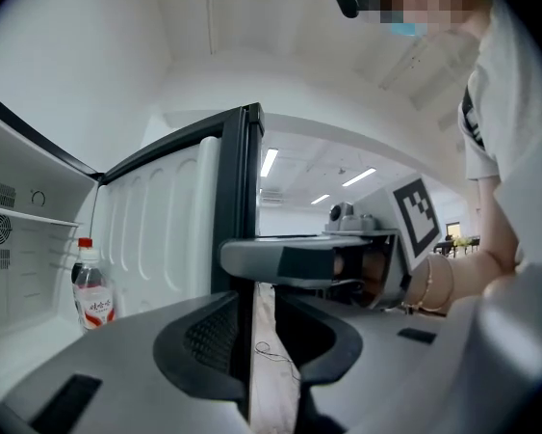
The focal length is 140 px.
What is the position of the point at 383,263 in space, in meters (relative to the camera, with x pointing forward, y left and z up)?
(0.088, -0.080, -0.032)

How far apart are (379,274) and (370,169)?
460.7 centimetres

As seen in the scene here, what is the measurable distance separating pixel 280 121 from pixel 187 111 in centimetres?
83.3

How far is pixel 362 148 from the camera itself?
1.551 m

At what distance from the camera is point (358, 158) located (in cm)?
326.5

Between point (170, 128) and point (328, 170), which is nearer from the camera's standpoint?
point (170, 128)

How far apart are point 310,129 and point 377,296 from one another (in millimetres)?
1564

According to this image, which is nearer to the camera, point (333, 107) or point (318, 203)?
point (333, 107)

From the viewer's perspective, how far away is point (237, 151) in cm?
10.3

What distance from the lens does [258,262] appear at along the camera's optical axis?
8.7 cm

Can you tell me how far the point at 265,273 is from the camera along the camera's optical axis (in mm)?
86

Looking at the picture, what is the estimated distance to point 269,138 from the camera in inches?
107.33

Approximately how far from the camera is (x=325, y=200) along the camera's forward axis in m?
5.293

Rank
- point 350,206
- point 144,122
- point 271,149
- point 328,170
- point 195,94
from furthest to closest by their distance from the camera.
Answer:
1. point 328,170
2. point 271,149
3. point 195,94
4. point 144,122
5. point 350,206

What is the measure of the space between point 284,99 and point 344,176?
3.570 meters

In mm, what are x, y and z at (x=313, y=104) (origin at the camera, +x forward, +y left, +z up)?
(1213, -436, 1100)

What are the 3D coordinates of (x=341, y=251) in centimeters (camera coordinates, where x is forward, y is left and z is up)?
(10.1, -5.2, -2.5)

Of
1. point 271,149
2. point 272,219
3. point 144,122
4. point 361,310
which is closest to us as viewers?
point 361,310

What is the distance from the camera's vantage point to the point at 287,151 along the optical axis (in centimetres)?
313.5

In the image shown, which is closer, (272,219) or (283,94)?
(283,94)

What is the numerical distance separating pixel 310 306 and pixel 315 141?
128.65 inches

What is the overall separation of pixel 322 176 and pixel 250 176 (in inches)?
176.80

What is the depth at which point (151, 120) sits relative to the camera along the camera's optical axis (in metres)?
0.772
